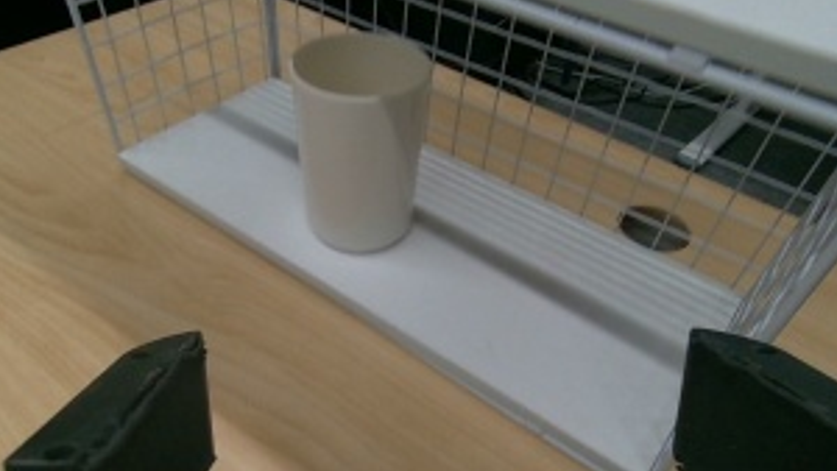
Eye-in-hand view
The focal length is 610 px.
1. What would the short beige cup at column 358, row 140 measure tip to tip? I need it in cm.
11.9
2. How wide do my fingers need to spread to hold the short beige cup at column 358, row 140? I need it in cm.
6.6
3. How far from the camera would you say the short beige cup at column 358, row 140 is? I need it in cm.
29.8
